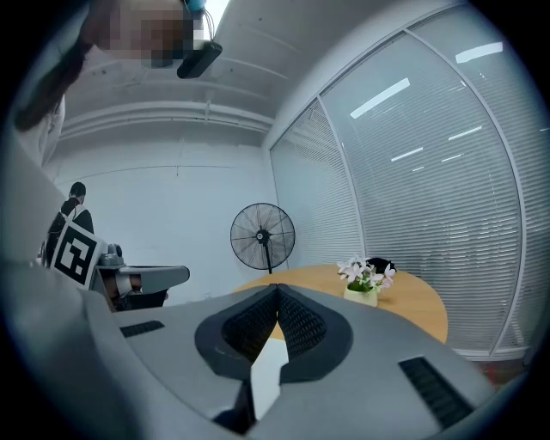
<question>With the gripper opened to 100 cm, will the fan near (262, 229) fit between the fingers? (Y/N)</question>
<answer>Y.</answer>
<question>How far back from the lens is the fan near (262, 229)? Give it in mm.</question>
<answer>1514 mm.</answer>
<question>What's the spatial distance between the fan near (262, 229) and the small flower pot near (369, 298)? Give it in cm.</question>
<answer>127.7 cm.</answer>
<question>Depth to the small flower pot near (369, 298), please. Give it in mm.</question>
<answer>335 mm.</answer>
